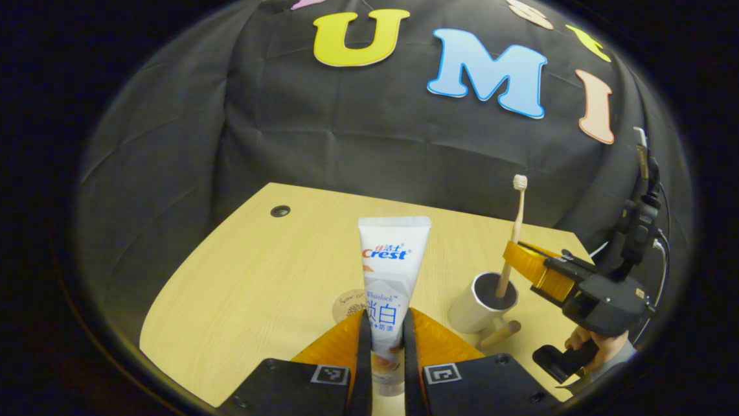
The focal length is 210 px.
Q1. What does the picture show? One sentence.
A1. A gripper holds a tube of Crest toothpaste over a light wooden table, while a second gripper, held by a person's hand, is at a toothbrush in a cup, with a dark cloth and colourful letters behind.

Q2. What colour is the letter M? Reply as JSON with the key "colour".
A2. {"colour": "light blue"}

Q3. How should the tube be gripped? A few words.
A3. Gently, to avoid squeezing out the contents.

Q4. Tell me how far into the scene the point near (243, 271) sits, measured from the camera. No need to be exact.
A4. 37 centimeters from the camera.

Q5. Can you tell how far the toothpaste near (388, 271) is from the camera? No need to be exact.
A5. I'd say 9 centimeters.

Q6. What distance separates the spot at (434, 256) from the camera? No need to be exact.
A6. About 46 centimeters from the camera.

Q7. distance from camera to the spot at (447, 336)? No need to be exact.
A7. That's 9 centimeters.

